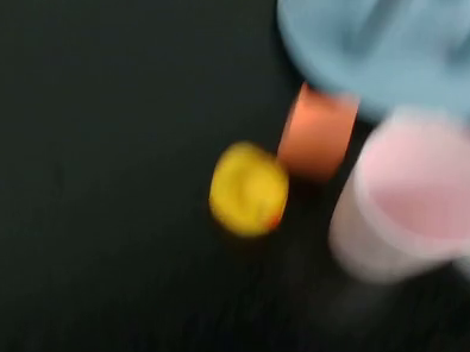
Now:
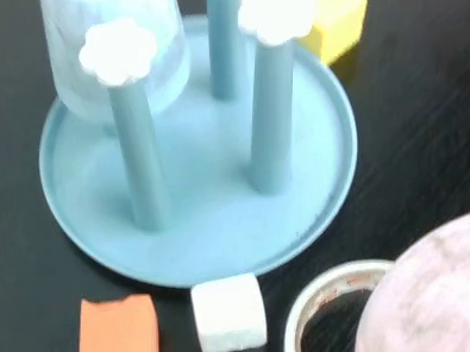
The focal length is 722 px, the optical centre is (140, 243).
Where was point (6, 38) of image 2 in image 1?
out of view
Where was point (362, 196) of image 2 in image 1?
out of view
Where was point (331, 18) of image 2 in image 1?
out of view
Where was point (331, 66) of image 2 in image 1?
out of view
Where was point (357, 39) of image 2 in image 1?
out of view
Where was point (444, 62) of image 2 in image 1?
out of view
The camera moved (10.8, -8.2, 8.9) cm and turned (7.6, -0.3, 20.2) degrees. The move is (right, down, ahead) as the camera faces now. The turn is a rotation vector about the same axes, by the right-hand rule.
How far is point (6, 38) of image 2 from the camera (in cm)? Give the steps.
Match in image 1: out of view, so can't triangulate
Estimated depth ≈ 57.1 cm
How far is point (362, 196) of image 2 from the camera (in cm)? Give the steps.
Match in image 1: out of view, so can't triangulate
Estimated depth ≈ 46.5 cm
